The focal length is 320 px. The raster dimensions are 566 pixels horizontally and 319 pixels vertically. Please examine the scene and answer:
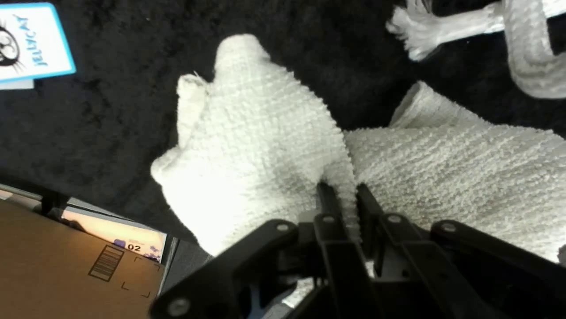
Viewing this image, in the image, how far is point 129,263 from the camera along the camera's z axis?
2.094ft

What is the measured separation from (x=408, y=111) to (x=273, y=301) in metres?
0.113

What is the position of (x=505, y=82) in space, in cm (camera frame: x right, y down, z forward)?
(11.9, -4.2, 17.5)

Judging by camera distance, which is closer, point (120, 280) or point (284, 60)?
point (284, 60)

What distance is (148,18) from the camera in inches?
6.11

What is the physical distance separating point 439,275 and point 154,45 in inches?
6.16

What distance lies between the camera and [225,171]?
150mm

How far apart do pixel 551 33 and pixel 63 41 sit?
0.241 meters

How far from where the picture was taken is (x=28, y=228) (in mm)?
582

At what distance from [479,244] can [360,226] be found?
0.055 meters

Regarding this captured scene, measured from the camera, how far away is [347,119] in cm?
18.3

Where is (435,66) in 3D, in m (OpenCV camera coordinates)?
(0.079, -0.049, 0.169)

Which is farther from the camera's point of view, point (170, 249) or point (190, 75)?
point (170, 249)

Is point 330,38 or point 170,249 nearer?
point 330,38

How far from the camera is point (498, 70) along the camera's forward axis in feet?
0.562

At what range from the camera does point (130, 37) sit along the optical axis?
0.159 m

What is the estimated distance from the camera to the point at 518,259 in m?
0.103

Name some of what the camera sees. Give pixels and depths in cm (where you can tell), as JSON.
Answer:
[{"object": "rope", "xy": [530, 49]}, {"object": "cardboard box", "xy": [66, 274], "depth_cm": 55.6}]
